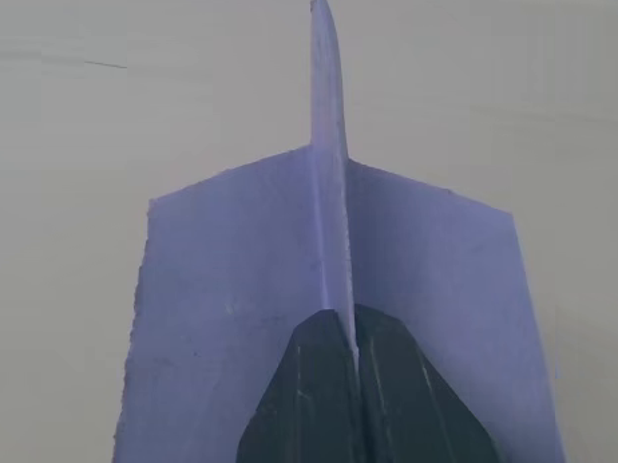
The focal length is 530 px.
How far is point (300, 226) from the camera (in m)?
0.114
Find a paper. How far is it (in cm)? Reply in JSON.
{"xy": [246, 254], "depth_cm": 11.8}
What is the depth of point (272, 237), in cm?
11.6
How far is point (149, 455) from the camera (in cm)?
9.7
